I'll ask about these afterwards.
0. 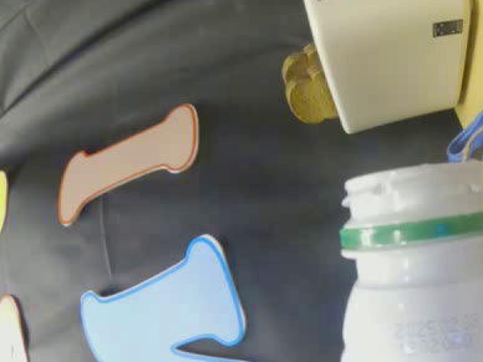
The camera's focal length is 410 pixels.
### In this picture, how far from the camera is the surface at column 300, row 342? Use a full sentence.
The range from the camera to the surface at column 300, row 342 is 38.4 cm.

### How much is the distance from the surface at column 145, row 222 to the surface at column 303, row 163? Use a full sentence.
Measured in 3D, the distance from the surface at column 145, row 222 to the surface at column 303, row 163 is 22.7 cm.

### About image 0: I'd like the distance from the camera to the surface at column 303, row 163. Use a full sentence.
From the look of it, the surface at column 303, row 163 is 44.9 cm from the camera.

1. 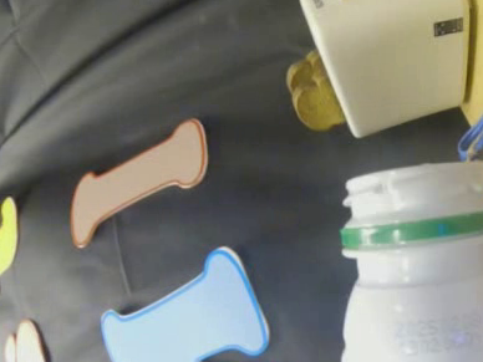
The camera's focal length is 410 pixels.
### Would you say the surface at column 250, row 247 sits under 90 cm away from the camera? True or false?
true

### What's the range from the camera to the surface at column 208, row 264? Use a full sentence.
The z-distance from the camera to the surface at column 208, row 264 is 47.2 cm.

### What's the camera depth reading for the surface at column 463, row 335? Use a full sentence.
Looking through the camera, the surface at column 463, row 335 is about 6.5 cm away.

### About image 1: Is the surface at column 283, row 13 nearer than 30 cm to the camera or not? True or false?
false

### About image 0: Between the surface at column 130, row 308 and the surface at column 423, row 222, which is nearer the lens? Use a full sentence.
When the surface at column 423, row 222 and the surface at column 130, row 308 are compared by distance to the camera, the closer is the surface at column 423, row 222.

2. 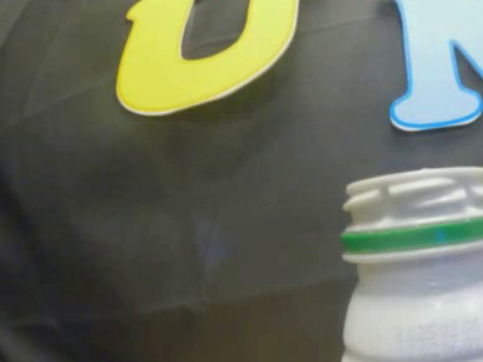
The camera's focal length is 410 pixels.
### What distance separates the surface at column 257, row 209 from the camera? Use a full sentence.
Measured from the camera, the surface at column 257, row 209 is 38.3 cm away.

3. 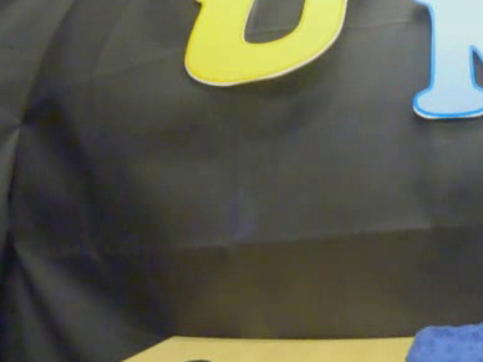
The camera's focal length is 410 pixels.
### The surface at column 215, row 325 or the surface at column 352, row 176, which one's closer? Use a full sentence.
Weighing the surface at column 352, row 176 against the surface at column 215, row 325 for camera distance, the nearer is the surface at column 352, row 176.

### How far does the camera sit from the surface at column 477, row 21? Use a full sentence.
The distance from the camera to the surface at column 477, row 21 is 36.3 cm.

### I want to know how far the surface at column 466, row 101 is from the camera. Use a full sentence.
Relative to the camera, the surface at column 466, row 101 sits at a depth of 35.4 cm.

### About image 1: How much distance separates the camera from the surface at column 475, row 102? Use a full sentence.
The surface at column 475, row 102 sits 37.7 cm from the camera.

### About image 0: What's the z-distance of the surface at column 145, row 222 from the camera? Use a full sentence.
The surface at column 145, row 222 sits 52.3 cm from the camera.

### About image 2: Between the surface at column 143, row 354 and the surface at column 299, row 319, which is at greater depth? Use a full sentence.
Comparing the surface at column 143, row 354 with the surface at column 299, row 319, the object at greater depth is the surface at column 143, row 354.

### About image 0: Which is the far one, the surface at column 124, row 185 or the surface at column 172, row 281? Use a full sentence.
Between the surface at column 124, row 185 and the surface at column 172, row 281, the greater distance from the camera belongs to the surface at column 124, row 185.

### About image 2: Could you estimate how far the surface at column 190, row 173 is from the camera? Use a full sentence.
The range from the camera to the surface at column 190, row 173 is 42.1 cm.

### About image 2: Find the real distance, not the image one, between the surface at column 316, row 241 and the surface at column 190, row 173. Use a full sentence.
The distance separating the surface at column 316, row 241 and the surface at column 190, row 173 is roughly 16.0 cm.

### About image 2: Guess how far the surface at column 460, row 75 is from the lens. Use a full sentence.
The estimated depth of the surface at column 460, row 75 from the camera is 32.7 cm.

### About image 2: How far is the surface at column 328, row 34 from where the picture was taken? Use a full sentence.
The distance from the camera to the surface at column 328, row 34 is 38.8 cm.

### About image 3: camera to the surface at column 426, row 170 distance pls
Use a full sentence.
Relative to the camera, the surface at column 426, row 170 sits at a depth of 36.4 cm.

